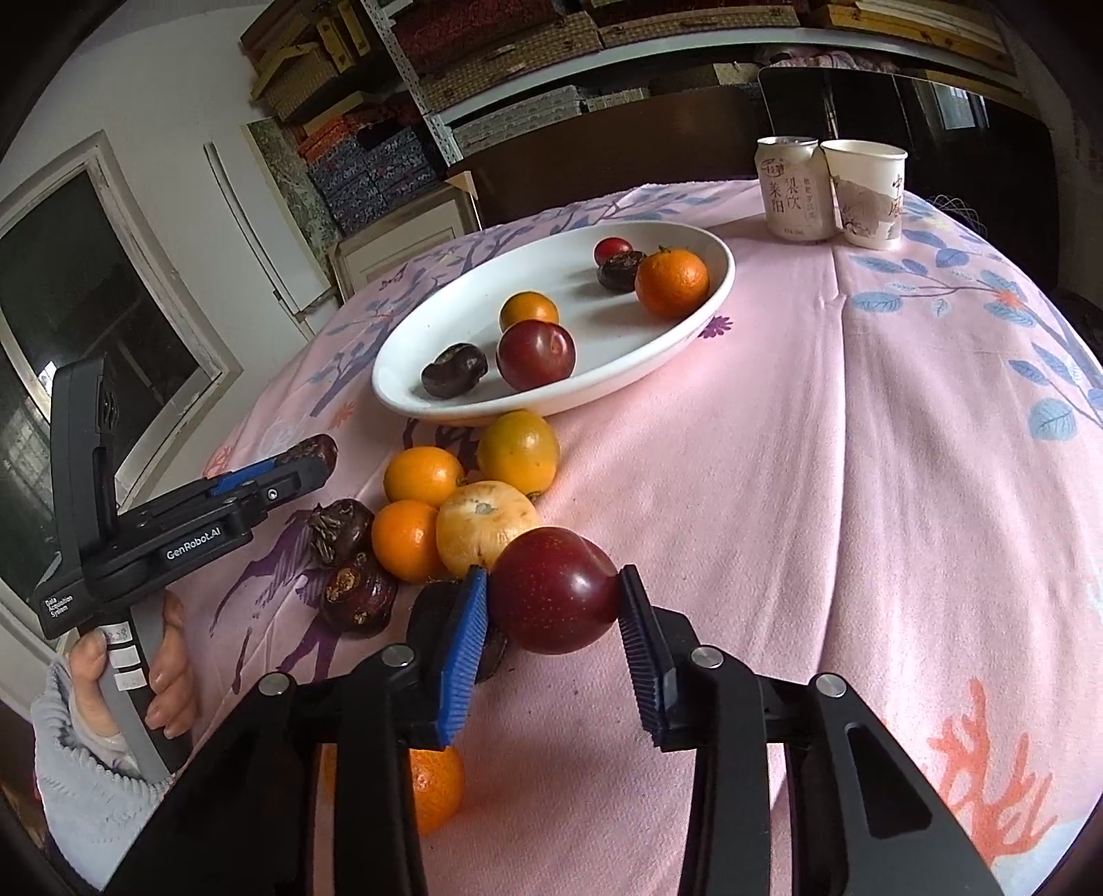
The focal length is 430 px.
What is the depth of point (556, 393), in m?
0.181
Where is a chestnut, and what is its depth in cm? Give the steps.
Location: (461, 365)
Edge pixels: (429, 394), (480, 349)
Size in pixels = sqrt((480 - 429)^2 + (394 - 349)^2) = 68 px
Actual size: about 4.2 cm
Depth = focal length * actual size / size in pixels = 430 * 4.2 / 68 = 26.6 cm
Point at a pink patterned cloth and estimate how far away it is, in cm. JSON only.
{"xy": [859, 480], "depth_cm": 13.3}
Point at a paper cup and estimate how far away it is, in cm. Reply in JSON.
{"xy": [859, 188], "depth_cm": 20.0}
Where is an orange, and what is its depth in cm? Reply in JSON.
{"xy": [672, 278], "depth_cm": 21.5}
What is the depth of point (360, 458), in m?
0.275
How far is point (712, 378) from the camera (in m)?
0.204
